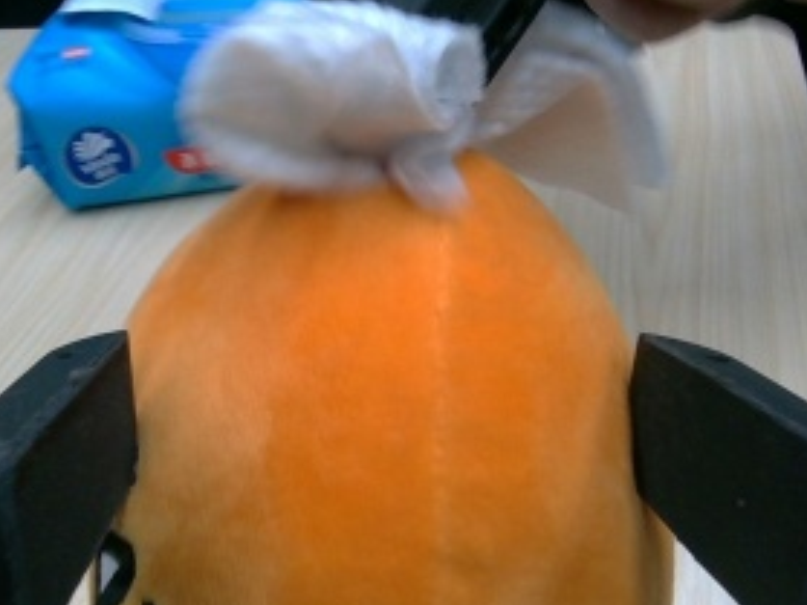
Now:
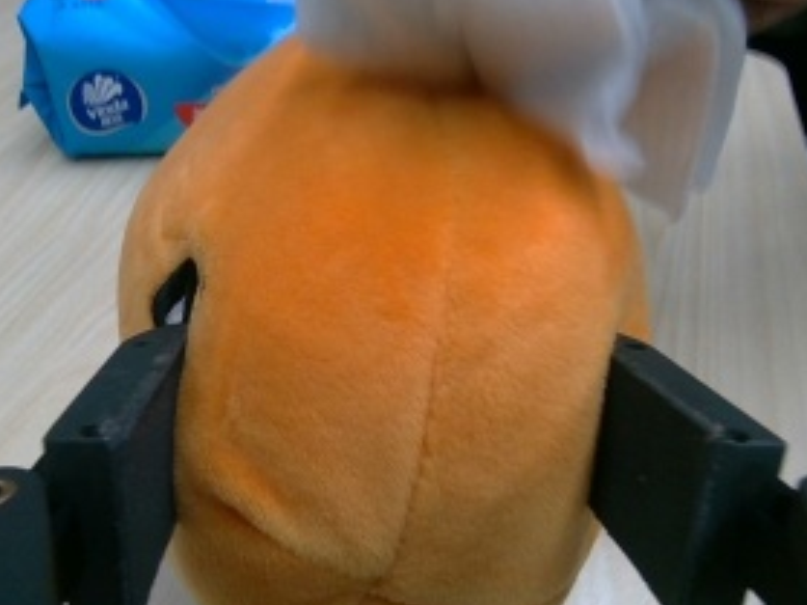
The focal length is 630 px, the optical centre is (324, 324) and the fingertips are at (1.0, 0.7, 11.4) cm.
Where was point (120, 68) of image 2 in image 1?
[106, 123]
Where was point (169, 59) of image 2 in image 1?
[151, 109]
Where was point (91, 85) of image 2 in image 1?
[80, 142]
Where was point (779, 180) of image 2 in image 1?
[785, 151]
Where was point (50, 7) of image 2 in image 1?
[36, 72]
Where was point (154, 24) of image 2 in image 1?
[134, 77]
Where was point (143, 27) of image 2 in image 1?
[123, 82]
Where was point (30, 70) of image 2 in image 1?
[24, 134]
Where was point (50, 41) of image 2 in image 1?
[39, 106]
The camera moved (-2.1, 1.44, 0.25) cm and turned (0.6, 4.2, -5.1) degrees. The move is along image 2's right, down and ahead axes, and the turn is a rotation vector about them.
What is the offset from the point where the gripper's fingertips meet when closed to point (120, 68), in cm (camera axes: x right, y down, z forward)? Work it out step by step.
Same point in image 1: (106, 123)
Lens distortion: small
With the camera's turn undone = (106, 123) rotated by (-0.6, -4.2, 5.1) degrees = (73, 104)
Parallax in x = 73 - 120 = -47 px
Pixels from centre = 73 - 324 = -251 px
Depth = (focal length × move right - pixels from centre × move ahead) / parallax = (630 × (-2.1) - (-251) × 0.25) / (-47) = (-1323 - (-62.75)) / (-47) = -1260.25 / (-47) = 26.8 cm
Right of the camera = (x - centre x) × depth / focal length = (120 - 324) × 26.8 / 630 = -8.7 cm
Down from the camera = (y - centre y) × depth / focal length = (68 - 324) × 26.8 / 630 = -10.9 cm
From the fingertips = (right, down, depth) - fingertips = (-8.7, -10.9, 26.8) - (1.0, 0.7, 11.4) = (-9.7, -11.6, 15.4) cm
Would closing now pinch that exact spot? no
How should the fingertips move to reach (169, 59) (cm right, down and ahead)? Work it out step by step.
Same point in image 1: (151, 109)
Lens distortion: small
With the camera's turn undone = (151, 109) rotated by (-0.6, -4.2, 5.1) degrees = (121, 95)
Parallax in x = 121 - 169 = -48 px
Pixels from centre = 121 - 324 = -203 px
Depth = (focal length × move right - pixels from centre × move ahead) / parallax = (630 × (-2.1) - (-203) × 0.25) / (-48) = (-1323 - (-50.75)) / (-48) = -1272.25 / (-48) = 26.5 cm
Right of the camera = (x - centre x) × depth / focal length = (169 - 324) × 26.5 / 630 = -6.5 cm
Down from the camera = (y - centre y) × depth / focal length = (59 - 324) × 26.5 / 630 = -11.1 cm
From the fingertips = (right, down, depth) - fingertips = (-6.5, -11.1, 26.5) - (1.0, 0.7, 11.4) = (-7.5, -11.8, 15.1) cm
Would closing now pinch that exact spot? no
